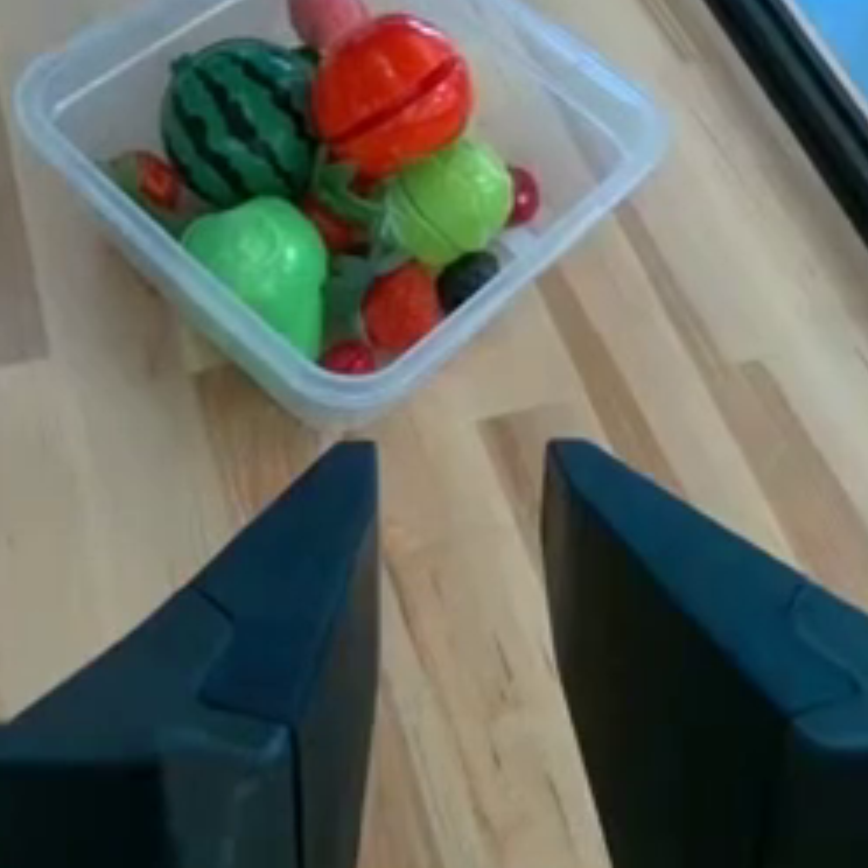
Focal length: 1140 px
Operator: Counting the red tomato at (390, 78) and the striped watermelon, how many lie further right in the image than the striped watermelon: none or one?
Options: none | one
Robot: one
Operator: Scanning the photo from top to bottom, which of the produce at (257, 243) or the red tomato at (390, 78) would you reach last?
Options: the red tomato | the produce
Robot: the produce
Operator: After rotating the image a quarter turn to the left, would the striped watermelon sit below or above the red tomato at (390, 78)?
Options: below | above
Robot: below
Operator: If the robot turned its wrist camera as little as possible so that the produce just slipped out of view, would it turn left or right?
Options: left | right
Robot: right
